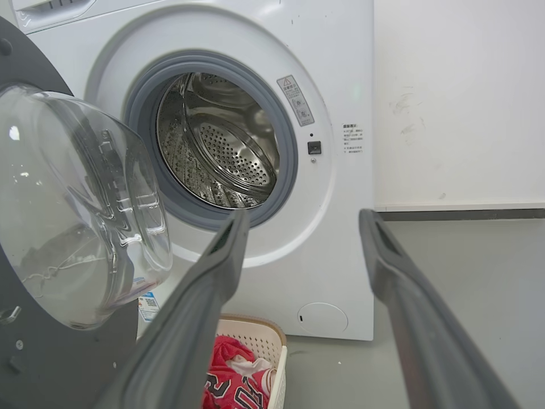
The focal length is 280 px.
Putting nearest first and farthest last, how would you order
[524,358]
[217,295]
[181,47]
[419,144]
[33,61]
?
1. [217,295]
2. [33,61]
3. [181,47]
4. [524,358]
5. [419,144]

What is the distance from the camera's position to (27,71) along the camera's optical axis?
1.039 feet

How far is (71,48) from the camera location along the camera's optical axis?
0.483 meters

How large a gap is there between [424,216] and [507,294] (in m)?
0.422

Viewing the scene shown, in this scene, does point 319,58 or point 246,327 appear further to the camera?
point 246,327

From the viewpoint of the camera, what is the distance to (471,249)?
874mm

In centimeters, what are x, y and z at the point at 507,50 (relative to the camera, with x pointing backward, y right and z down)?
(-75.7, 70.8, -46.6)

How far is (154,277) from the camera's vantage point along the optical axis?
35.5cm

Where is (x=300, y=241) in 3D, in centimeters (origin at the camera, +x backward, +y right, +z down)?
(-54.7, 5.3, 7.2)

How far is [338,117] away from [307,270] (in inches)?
12.10

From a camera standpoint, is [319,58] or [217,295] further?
[319,58]

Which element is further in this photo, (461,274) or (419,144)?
(419,144)

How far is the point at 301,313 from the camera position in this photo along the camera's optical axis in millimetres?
634

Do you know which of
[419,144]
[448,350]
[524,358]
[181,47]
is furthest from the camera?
[419,144]

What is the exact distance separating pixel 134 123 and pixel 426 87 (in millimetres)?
856

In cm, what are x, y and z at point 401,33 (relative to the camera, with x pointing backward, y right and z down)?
(-82.0, 39.6, -53.0)

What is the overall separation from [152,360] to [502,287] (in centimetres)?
95.1

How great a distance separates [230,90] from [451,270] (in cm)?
85.9

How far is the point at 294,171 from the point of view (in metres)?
0.504

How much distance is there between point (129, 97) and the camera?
1.731ft

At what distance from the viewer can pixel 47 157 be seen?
10.80 inches

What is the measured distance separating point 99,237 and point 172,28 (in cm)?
33.7

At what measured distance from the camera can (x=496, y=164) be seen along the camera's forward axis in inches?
35.65
